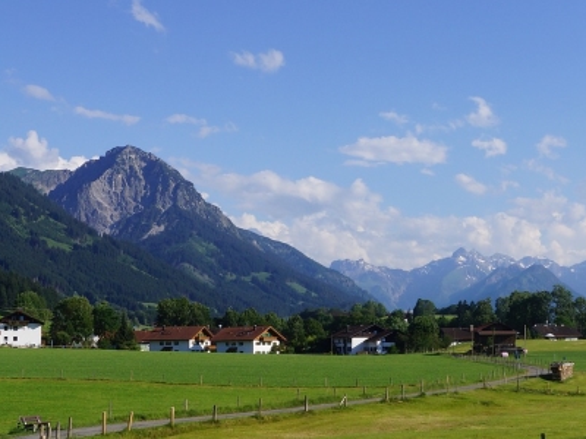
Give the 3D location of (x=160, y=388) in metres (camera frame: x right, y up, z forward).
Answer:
(-9.20, -11.98, 66.62)

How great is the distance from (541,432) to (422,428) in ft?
26.7

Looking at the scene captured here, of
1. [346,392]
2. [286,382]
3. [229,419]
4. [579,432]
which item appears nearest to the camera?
[579,432]

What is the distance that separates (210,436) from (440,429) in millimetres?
11124

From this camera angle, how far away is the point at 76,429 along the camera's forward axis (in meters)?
42.9

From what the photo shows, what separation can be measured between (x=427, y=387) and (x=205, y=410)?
74.9ft

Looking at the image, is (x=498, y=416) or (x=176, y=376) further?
(x=176, y=376)

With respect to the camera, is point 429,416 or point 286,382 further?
point 286,382

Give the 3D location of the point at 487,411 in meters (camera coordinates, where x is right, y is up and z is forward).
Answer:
(11.72, -11.67, 54.39)

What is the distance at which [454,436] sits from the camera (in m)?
39.4

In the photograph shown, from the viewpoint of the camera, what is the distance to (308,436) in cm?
4215

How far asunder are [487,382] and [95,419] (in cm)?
3734

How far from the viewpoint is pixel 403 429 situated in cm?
4482

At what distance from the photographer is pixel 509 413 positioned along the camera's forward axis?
53.4 m

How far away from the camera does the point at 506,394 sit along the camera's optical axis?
211 ft

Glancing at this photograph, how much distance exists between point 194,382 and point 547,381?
2965 centimetres

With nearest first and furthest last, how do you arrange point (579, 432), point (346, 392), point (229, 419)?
point (579, 432), point (229, 419), point (346, 392)

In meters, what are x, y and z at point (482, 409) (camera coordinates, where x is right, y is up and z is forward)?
(11.72, -11.76, 55.68)

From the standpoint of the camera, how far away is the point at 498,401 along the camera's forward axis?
5968 centimetres

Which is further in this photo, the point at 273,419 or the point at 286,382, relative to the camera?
the point at 286,382

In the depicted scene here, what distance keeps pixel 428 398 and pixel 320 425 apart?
44.0 feet

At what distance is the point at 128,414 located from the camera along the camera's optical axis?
48.3 metres

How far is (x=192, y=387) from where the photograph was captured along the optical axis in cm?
6856
